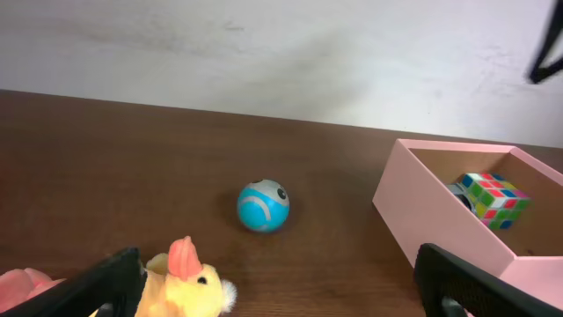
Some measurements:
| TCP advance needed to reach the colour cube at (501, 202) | 9.1 in |
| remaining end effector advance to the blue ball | 6.9 in |
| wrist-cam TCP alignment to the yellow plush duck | 2.7 in left, 4.1 in down |
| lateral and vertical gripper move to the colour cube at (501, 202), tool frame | 11.1 in right, 5.4 in down |
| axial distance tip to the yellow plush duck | 2.8 in |
